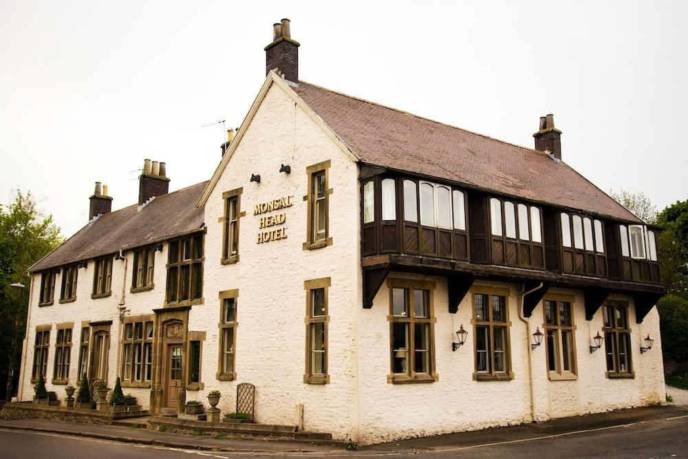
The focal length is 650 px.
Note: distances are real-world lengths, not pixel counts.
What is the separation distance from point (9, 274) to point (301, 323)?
1136 inches

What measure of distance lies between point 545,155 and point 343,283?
16.1m

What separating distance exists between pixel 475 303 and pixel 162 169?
69.5 ft

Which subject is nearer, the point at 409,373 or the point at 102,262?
the point at 409,373

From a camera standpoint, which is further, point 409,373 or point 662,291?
point 662,291

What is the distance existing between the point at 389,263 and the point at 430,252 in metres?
1.64

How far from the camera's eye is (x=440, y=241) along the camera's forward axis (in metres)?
17.4

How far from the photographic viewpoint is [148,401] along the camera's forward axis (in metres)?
24.6

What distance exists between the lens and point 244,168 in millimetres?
21672

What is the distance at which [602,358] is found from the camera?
2281cm

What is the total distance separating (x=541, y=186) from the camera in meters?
23.3

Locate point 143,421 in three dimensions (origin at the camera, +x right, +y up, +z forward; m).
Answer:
(-6.90, -6.61, 22.36)

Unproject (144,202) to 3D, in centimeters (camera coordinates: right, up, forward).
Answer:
(-1037, 140, 3381)

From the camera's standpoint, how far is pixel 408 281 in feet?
57.5

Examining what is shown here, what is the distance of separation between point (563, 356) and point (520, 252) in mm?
4568

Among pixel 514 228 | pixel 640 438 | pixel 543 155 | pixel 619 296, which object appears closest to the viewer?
pixel 640 438

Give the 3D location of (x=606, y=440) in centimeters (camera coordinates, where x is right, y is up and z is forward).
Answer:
(636, -512, 1573)

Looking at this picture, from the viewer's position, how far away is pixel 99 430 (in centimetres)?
2128

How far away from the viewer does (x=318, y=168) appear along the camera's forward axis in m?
18.5

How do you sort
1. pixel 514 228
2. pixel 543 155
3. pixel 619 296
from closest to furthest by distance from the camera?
pixel 514 228 < pixel 619 296 < pixel 543 155

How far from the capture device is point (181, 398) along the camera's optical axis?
72.1 feet

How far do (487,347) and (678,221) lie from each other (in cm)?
3195

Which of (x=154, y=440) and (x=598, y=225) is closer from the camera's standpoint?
(x=154, y=440)
